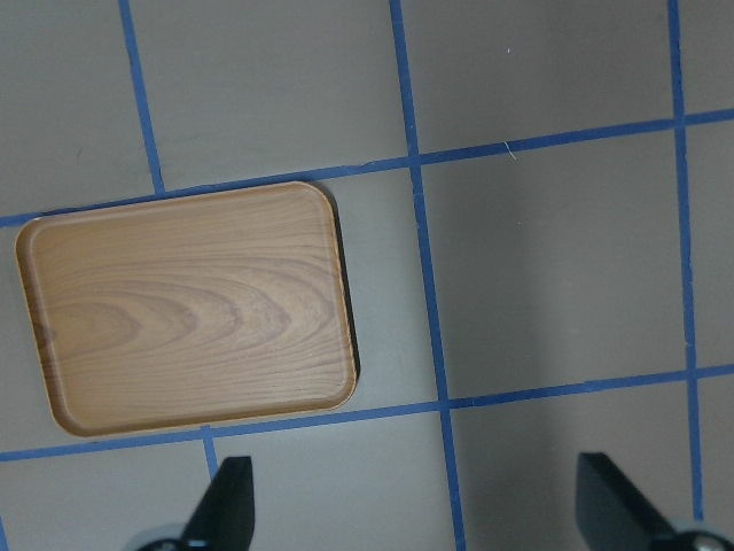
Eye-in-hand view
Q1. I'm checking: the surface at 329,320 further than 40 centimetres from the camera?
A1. Yep

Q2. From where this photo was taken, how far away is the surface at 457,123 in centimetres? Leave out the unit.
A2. 48.8

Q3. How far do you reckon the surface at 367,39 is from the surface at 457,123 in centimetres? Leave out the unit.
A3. 11.0

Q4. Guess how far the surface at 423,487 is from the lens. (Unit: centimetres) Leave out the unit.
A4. 54.4

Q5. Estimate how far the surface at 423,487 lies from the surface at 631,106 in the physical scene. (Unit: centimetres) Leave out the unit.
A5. 41.6

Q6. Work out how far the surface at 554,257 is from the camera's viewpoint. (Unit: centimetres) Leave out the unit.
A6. 50.4

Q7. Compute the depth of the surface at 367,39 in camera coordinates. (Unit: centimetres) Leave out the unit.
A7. 48.0

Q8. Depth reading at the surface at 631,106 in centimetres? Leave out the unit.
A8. 48.1

